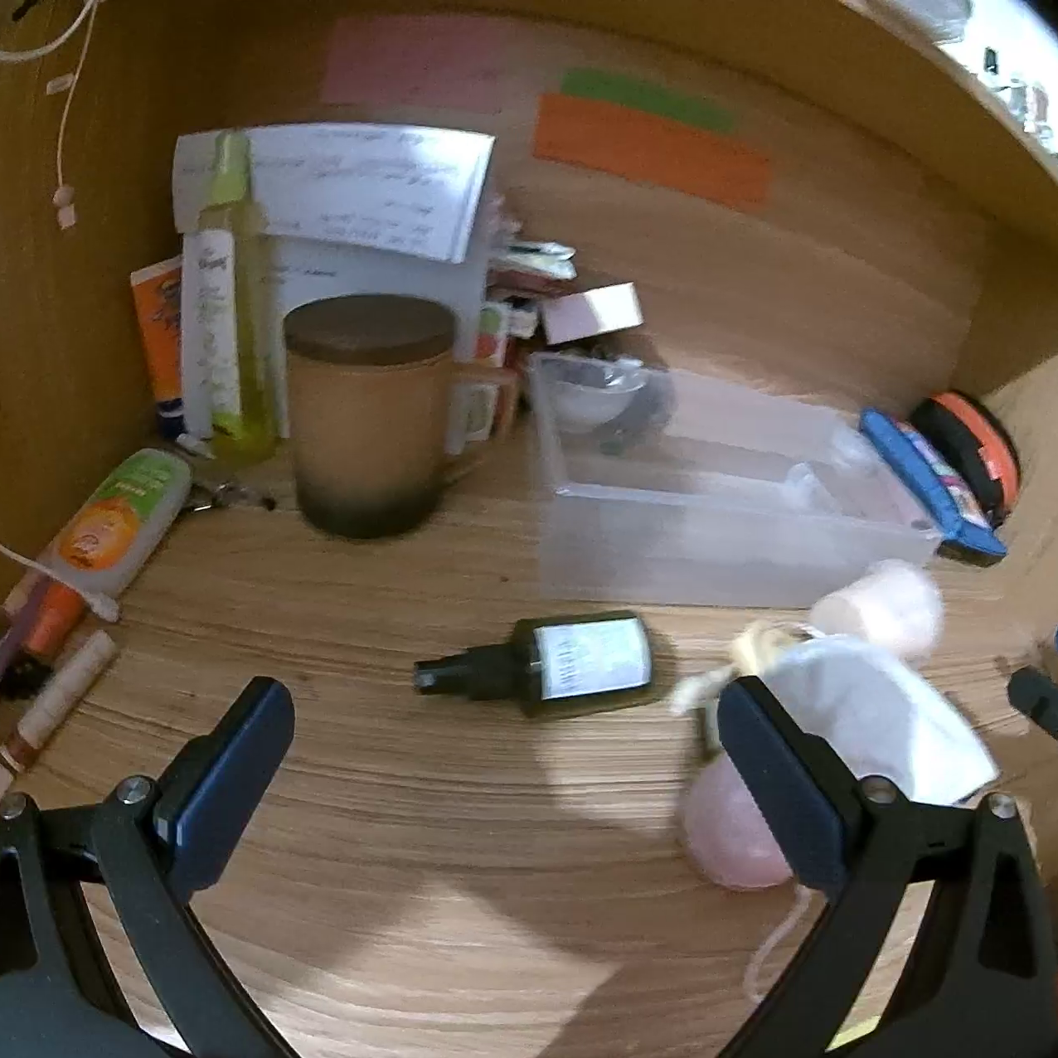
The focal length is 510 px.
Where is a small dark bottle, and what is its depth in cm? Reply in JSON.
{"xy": [573, 664], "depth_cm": 18.6}
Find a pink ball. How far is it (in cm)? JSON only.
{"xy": [725, 832], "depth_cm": 13.9}
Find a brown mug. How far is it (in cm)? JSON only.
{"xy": [371, 368], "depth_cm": 20.7}
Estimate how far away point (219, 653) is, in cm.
20.5
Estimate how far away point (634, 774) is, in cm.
19.2
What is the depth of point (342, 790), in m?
0.170
